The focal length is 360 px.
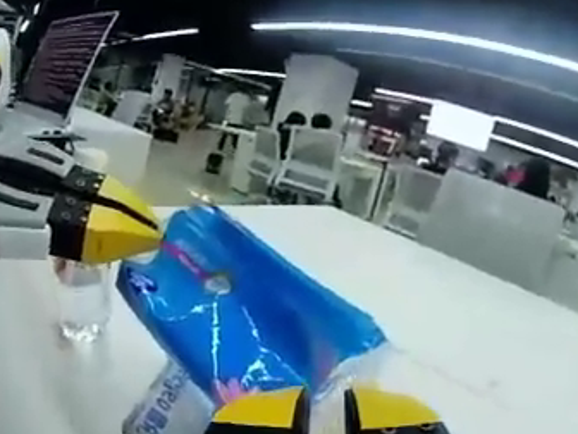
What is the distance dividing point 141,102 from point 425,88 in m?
3.566

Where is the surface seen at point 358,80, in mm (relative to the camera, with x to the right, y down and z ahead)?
(909, -1845, 4645)

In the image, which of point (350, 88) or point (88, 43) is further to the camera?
point (350, 88)

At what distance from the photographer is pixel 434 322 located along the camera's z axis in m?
0.552

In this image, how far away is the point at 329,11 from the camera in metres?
3.721

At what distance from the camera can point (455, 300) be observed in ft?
2.212

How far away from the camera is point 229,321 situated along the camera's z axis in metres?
0.161

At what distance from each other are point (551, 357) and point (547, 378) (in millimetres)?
97

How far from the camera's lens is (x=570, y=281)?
7.081 feet

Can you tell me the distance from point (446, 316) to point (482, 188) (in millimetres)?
663

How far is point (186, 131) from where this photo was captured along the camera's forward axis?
4839 mm

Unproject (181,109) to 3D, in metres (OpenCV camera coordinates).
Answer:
(-1.508, -1.492, 4.822)

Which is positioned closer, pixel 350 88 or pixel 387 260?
pixel 387 260

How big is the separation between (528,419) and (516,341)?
0.801 feet

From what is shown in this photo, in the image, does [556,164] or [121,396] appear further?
[556,164]

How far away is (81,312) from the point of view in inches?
11.40

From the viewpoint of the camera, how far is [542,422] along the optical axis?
1.024ft

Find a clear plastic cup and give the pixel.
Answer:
[83,298]
